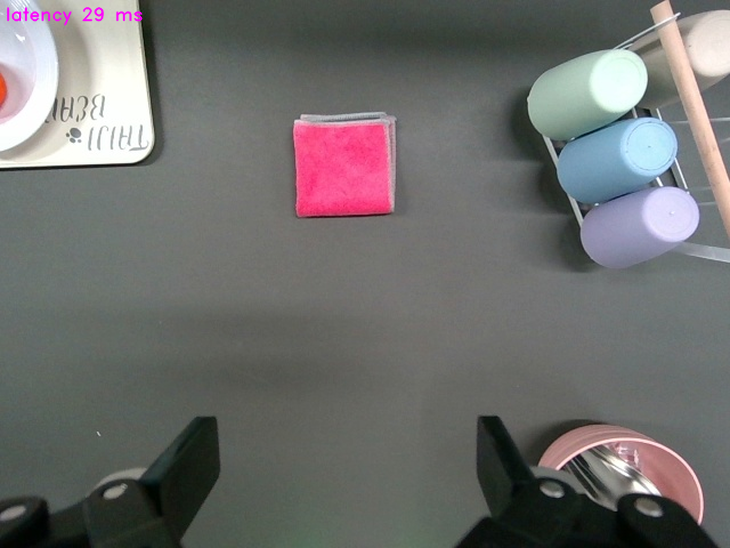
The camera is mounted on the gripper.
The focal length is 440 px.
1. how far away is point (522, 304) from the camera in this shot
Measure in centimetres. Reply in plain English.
Point (522, 304) sits about 57.1 centimeters away.
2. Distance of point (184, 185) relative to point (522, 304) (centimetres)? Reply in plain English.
Around 46.2 centimeters, point to point.
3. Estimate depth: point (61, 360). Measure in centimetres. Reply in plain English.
I'd say 61.6 centimeters.
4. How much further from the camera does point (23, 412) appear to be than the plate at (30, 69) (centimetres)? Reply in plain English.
Something like 9.2 centimeters.
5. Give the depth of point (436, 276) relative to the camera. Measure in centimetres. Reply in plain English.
The depth is 56.9 centimeters.
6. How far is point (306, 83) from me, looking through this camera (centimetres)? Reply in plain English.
Roughly 53.4 centimeters from the viewpoint.
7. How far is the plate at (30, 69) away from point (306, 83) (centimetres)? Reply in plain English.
Around 34.3 centimeters, point to point.
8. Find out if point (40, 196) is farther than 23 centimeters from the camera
Yes
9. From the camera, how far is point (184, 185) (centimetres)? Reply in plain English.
Point (184, 185) sits about 56.3 centimeters away.
